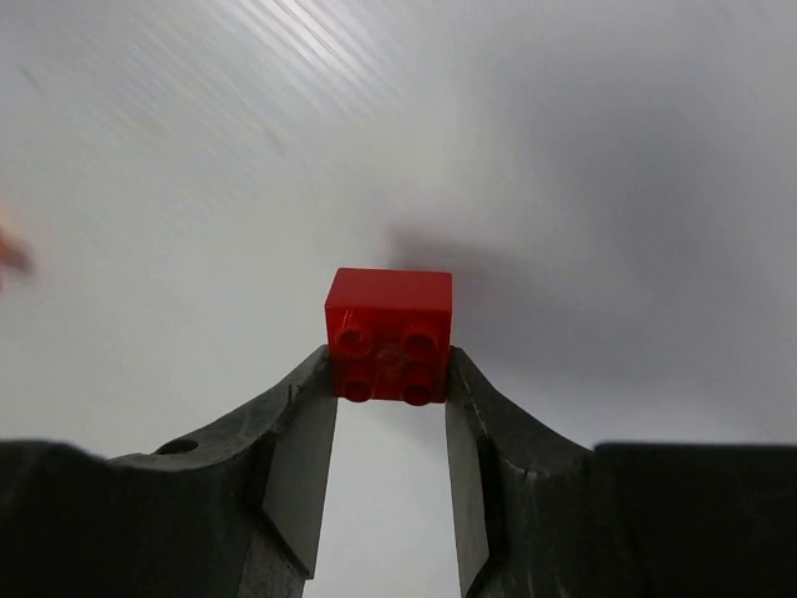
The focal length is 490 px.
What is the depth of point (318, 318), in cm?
16.7
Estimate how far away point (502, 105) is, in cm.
11.8
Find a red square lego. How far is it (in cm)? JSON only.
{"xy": [389, 334], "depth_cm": 12.5}
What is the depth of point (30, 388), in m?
0.221
